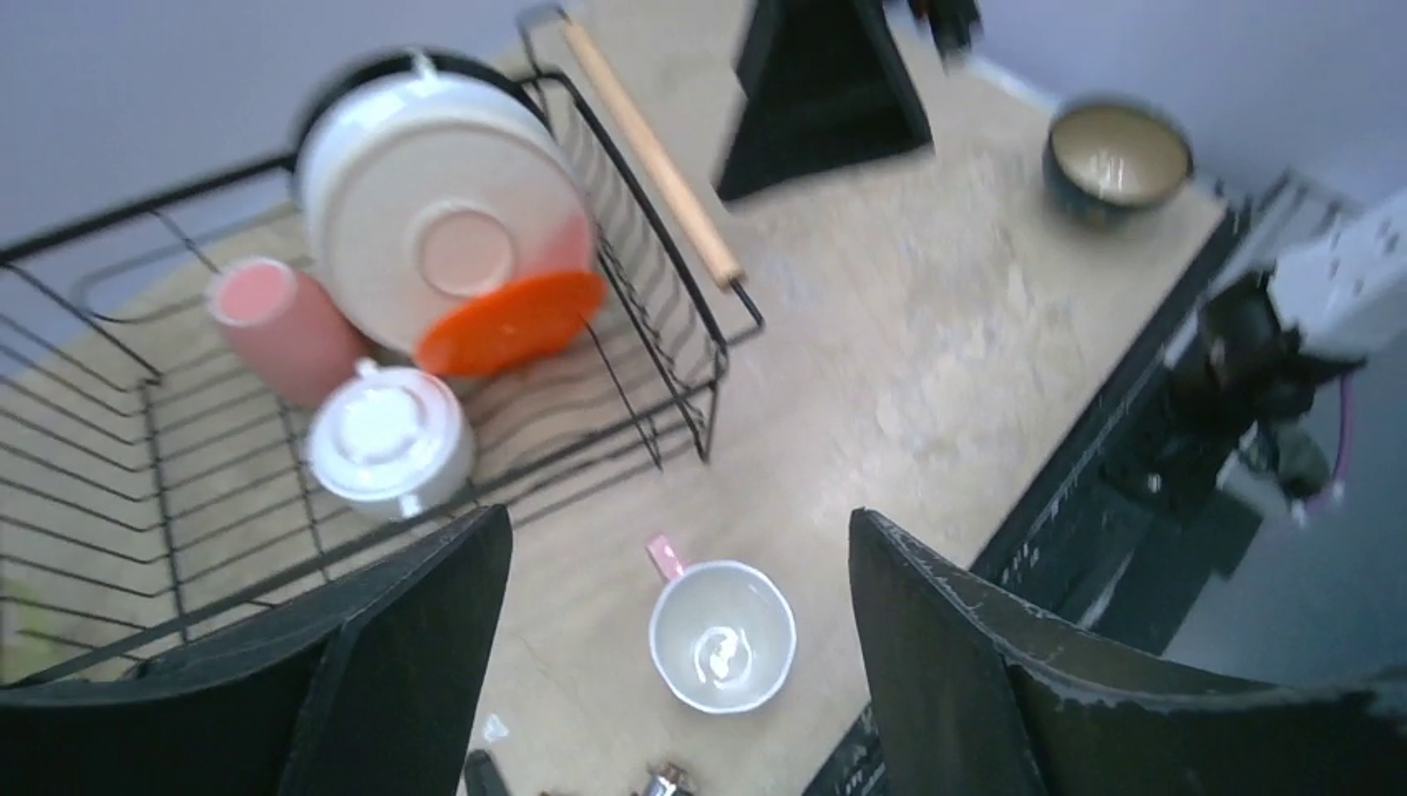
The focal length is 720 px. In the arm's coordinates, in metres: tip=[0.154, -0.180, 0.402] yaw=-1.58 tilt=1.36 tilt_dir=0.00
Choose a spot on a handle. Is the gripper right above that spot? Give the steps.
Handle: at (715, 256)
Going straight down, the gripper lands at: (713, 723)
Error right in the image: about 0.004 m
Error up in the image: about 0.227 m
Image right, in the arm's axes = (cos(yaw), sin(yaw)) = (cos(-1.58), sin(-1.58)) = (-0.009, -1.000)
Image up, in the arm's axes = (-sin(yaw), cos(yaw)) = (1.000, -0.009)
Move = error right * image right + error up * image up = 0.004 * (-0.009, -1.000) + 0.227 * (1.000, -0.009) = (0.227, -0.006) m
New position = tip + move = (0.154, -0.180) + (0.227, -0.006) = (0.381, -0.186) m
Distance to move = sqrt(0.227^2 + (-0.006)^2) = 0.227 m
Lined up (within 0.02 m)? 0.227 >= 0.02, so no
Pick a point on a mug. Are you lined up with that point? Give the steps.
Mug: at (720, 621)
Going straight down, the gripper lands at: (713, 723)
Error right in the image: about 0.005 m
Error up in the image: about 0.068 m
Image right, in the arm's axes = (cos(yaw), sin(yaw)) = (cos(-1.58), sin(-1.58)) = (-0.009, -1.000)
Image up, in the arm's axes = (-sin(yaw), cos(yaw)) = (1.000, -0.009)
Move = error right * image right + error up * image up = 0.005 * (-0.009, -1.000) + 0.068 * (1.000, -0.009) = (0.068, -0.006) m
New position = tip + move = (0.154, -0.180) + (0.068, -0.006) = (0.222, -0.186) m
Distance to move = sqrt(0.068^2 + (-0.006)^2) = 0.068 m
Lined up (within 0.02 m)? 0.068 >= 0.02, so no
